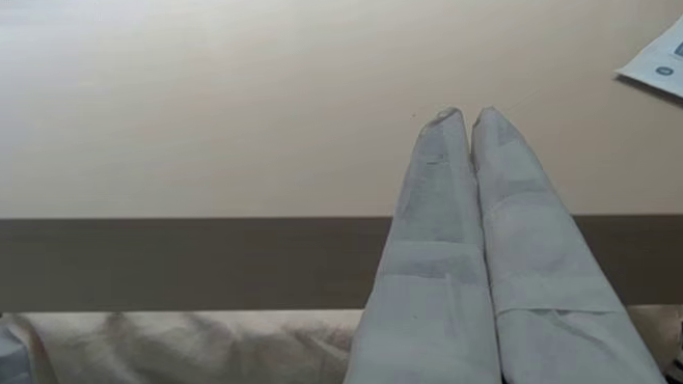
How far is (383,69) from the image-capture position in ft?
1.609

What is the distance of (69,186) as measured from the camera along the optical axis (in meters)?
0.418

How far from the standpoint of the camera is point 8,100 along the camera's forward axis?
1.594ft

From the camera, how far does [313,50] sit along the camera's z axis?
0.513 meters

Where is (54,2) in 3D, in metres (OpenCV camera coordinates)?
(-0.238, -0.159, 0.586)

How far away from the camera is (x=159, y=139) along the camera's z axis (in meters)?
0.446

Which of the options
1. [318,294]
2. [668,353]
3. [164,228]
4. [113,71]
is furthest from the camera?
[668,353]

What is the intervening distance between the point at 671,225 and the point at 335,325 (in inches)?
15.88

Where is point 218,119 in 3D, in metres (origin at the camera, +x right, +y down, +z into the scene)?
(-0.080, -0.048, 0.457)

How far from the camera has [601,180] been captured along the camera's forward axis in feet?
1.295

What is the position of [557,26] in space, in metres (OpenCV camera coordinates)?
(0.173, -0.132, 0.522)

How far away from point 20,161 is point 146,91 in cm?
9.3

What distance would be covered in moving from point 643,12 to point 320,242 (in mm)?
339

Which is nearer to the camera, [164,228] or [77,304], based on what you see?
[164,228]

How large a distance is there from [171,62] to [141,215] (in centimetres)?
15.8

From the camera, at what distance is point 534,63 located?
48.5 centimetres

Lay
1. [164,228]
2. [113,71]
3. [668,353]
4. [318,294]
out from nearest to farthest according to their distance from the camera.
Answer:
[164,228], [318,294], [113,71], [668,353]

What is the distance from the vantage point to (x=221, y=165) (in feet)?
1.391

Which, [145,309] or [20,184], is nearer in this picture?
[20,184]

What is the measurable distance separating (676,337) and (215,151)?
530mm

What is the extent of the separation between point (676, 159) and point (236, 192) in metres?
0.270

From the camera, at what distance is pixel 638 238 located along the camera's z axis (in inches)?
15.16
